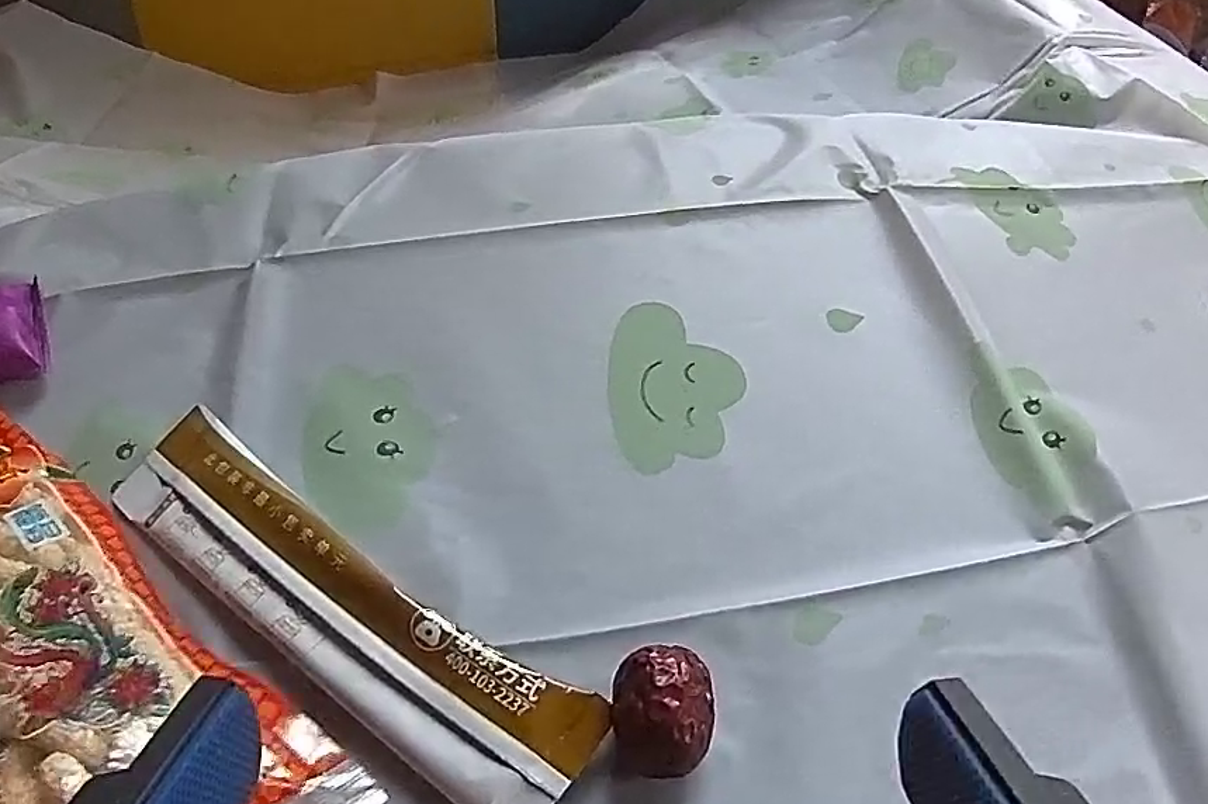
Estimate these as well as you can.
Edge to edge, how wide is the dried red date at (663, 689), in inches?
~0.9 in
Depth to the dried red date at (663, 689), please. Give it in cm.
~19.7 cm
